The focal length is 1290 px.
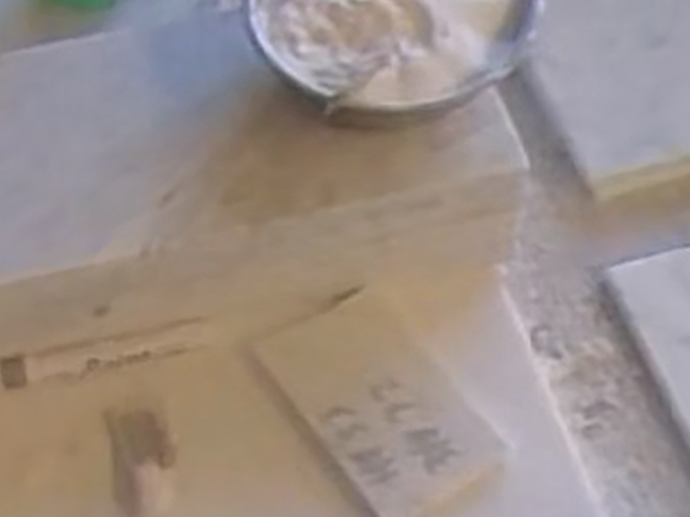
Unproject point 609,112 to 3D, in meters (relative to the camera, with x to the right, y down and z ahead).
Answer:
(0.157, -0.087, 0.786)

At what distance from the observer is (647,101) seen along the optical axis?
79.1 centimetres

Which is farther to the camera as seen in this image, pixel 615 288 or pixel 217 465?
pixel 615 288

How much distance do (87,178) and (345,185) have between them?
0.424 feet

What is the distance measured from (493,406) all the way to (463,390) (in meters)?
0.017

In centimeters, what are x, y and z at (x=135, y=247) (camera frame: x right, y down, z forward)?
(-10.3, -0.6, 62.9)

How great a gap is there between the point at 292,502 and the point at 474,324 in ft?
0.466

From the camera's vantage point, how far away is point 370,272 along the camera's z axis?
2.232 ft

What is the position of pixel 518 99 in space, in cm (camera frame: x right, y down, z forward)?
(10.0, -9.3, 76.1)

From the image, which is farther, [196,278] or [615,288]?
[615,288]

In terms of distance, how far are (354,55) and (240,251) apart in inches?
4.39

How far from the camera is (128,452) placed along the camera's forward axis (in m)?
0.645

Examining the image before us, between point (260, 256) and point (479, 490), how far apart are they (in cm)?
15.8

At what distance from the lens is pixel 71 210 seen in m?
0.633

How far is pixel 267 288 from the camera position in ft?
2.178

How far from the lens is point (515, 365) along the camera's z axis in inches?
27.10

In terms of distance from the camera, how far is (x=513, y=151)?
2.180ft

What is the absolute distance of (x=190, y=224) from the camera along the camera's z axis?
63.5cm

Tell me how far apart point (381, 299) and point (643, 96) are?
0.224 m

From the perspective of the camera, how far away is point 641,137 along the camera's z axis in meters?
0.782
